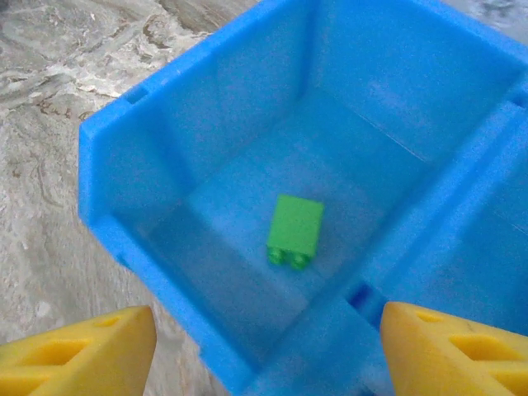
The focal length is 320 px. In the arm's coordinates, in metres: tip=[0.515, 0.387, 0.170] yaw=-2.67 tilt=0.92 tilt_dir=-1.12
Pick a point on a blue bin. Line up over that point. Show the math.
Blue bin: pixel (165, 107)
Spot straight below the gripper: (263, 345)
Error right in the image: about -0.054 m
Error up in the image: about 0.117 m
Image right, in the arm's axes = (cos(yaw), sin(yaw)) = (cos(-2.67), sin(-2.67)) = (-0.891, -0.454)
Image up, in the arm's axes = (-sin(yaw), cos(yaw)) = (0.454, -0.891)
Move = error right * image right + error up * image up = -0.054 * (-0.891, -0.454) + 0.117 * (0.454, -0.891) = (0.101, -0.080) m
New position = tip + move = (0.515, 0.387) + (0.101, -0.080) = (0.616, 0.307) m
Length of the move = sqrt(0.101^2 + (-0.080)^2) = 0.129 m
Lined up before the move (within 0.02 m)? 0.129 >= 0.02, so no
